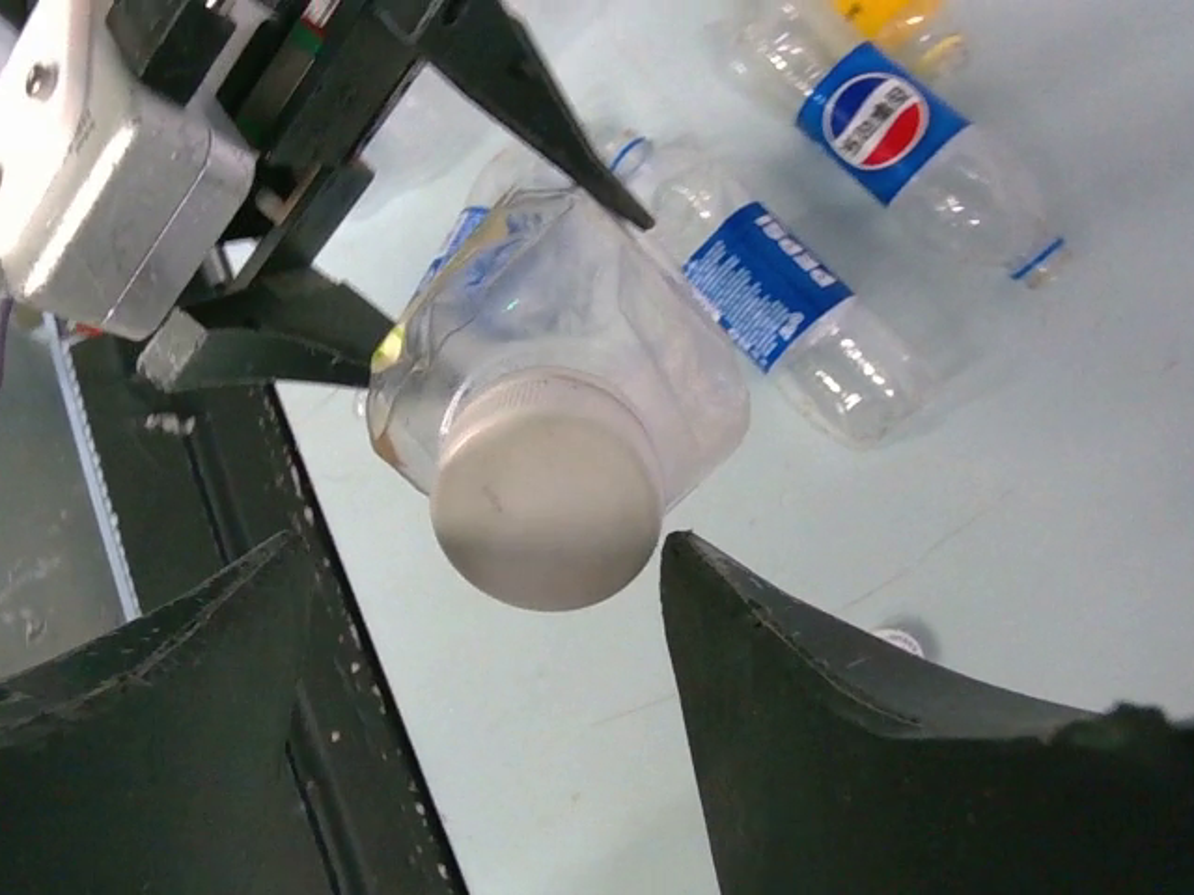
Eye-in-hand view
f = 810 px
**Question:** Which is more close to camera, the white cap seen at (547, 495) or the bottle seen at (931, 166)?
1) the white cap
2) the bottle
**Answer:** 1

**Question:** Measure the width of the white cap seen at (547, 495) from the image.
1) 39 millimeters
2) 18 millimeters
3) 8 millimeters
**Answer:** 1

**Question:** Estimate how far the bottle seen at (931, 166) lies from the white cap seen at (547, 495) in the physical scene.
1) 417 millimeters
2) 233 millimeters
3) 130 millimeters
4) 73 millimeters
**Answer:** 1

